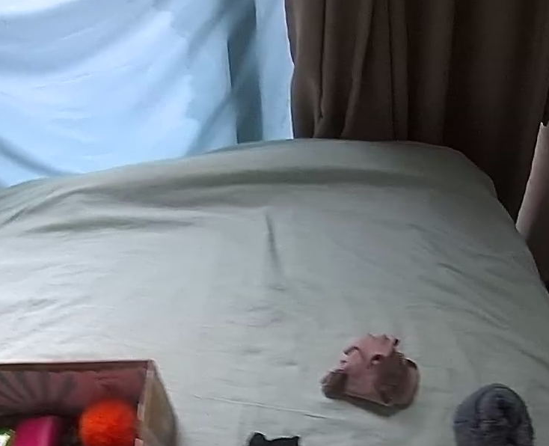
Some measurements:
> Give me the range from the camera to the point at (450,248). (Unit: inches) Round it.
It's roughly 26 in from the lens.
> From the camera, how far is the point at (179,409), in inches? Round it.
About 19 in.
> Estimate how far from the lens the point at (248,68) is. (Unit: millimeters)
It's 1065 mm away.
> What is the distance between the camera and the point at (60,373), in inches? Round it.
It's roughly 17 in from the lens.
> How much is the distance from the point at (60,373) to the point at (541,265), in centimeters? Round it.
Close to 95 cm.
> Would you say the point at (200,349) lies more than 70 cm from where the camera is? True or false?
False
